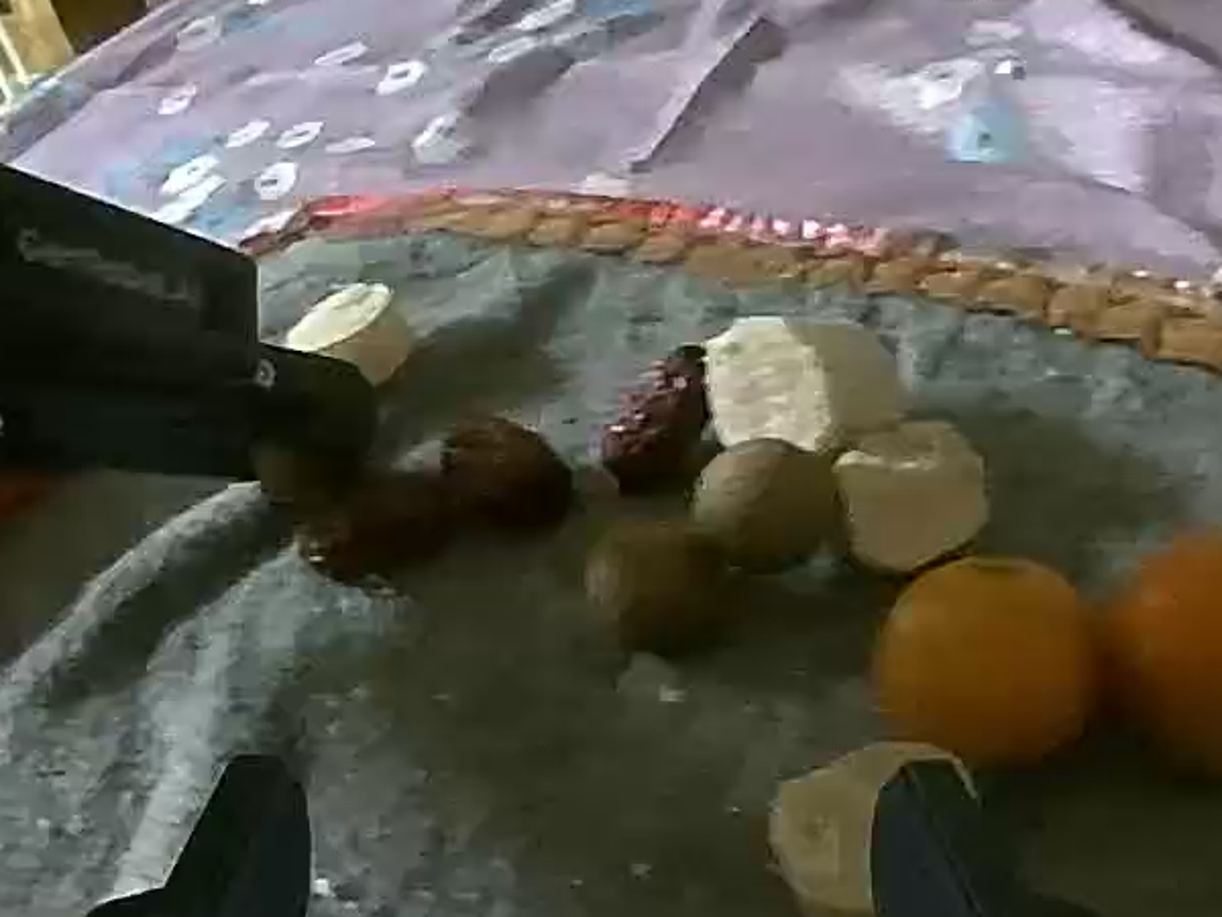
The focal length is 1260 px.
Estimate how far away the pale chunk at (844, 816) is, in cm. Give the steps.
True span ≈ 2.5 cm
Opposite edges: (804, 915), (874, 743)
Span in pixels = √((874 - 804)² + (915 - 743)²) = 186 px
Depth = focal length × true span / span in pixels = 1260 × 2.5 / 186 = 16.9 cm
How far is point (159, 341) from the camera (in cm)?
16.1
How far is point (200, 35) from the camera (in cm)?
57.6
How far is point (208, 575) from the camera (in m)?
0.255
